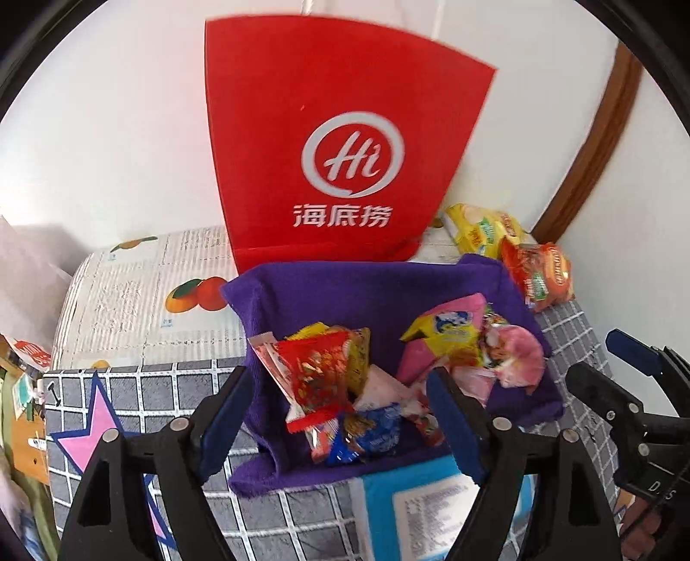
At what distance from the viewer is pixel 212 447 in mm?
66

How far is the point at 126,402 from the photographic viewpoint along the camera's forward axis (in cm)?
18.5

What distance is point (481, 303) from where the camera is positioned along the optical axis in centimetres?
25.3

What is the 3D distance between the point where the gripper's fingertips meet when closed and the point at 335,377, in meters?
0.06

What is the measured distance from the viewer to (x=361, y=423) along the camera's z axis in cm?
19.2

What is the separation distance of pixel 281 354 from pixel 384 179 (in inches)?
6.68

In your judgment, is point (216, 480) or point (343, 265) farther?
point (343, 265)

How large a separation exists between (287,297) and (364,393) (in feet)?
0.41

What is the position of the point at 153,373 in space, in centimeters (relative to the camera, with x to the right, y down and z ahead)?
(-18.5, 7.3, 20.8)

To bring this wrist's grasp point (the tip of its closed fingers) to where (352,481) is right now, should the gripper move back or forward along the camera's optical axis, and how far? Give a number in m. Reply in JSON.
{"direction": "forward", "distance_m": 0.041}

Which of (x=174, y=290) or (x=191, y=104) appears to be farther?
(x=174, y=290)

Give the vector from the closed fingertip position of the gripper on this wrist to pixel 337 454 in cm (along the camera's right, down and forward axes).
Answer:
(-0.2, 8.7, 5.4)

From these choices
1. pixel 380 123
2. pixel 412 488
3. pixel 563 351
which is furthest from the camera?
pixel 563 351

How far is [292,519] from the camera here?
16.4 cm

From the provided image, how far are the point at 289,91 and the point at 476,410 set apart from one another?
20.5cm

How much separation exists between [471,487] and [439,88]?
1.006ft

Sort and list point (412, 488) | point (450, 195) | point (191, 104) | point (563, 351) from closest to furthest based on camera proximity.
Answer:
point (412, 488) → point (191, 104) → point (563, 351) → point (450, 195)

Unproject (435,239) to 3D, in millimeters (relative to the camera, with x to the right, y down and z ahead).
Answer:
(152, -97, 399)

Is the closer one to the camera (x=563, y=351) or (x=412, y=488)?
(x=412, y=488)

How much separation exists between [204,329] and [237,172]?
0.533 ft

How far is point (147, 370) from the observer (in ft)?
0.68

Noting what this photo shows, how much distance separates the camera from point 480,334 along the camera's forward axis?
0.750ft

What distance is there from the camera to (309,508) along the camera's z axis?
17.2 centimetres

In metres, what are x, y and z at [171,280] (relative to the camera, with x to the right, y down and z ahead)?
(-0.210, -0.025, 0.281)

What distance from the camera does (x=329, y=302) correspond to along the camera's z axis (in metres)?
0.28

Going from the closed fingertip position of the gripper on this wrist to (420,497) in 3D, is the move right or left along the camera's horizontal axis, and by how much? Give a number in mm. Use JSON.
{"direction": "right", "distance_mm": 56}

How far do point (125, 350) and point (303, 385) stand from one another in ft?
0.70
